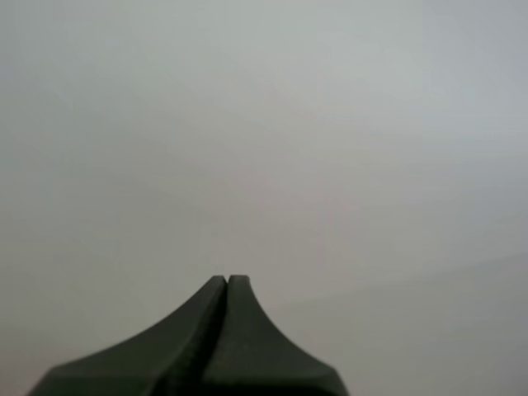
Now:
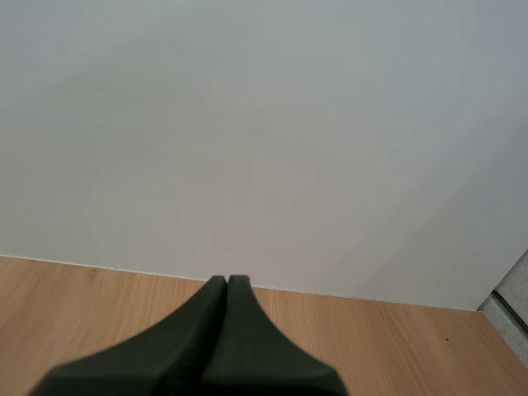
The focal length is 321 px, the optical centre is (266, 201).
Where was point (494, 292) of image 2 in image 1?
out of view
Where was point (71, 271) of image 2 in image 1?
out of view
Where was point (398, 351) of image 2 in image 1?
out of view
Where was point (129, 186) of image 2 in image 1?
out of view
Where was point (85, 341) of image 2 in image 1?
out of view
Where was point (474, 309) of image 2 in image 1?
out of view
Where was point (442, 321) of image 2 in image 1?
out of view
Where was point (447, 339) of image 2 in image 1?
out of view
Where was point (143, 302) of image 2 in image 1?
out of view
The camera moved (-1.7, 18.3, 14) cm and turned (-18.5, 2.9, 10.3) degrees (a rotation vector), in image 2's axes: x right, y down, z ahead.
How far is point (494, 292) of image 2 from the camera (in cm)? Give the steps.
Match in image 1: out of view, so can't triangulate
Estimated depth ~ 45.6 cm
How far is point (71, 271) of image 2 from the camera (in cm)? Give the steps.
Match in image 1: out of view, so can't triangulate
Estimated depth ~ 37.2 cm
